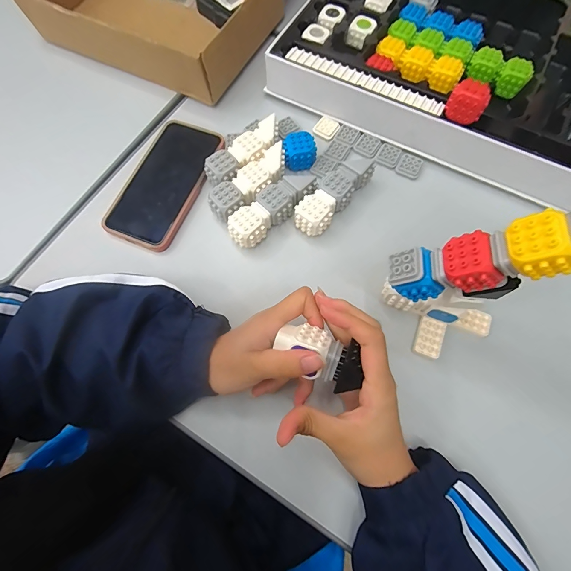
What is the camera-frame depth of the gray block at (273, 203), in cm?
37.1
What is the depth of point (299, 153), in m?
0.377
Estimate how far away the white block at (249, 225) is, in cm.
35.9
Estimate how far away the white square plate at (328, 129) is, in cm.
42.2
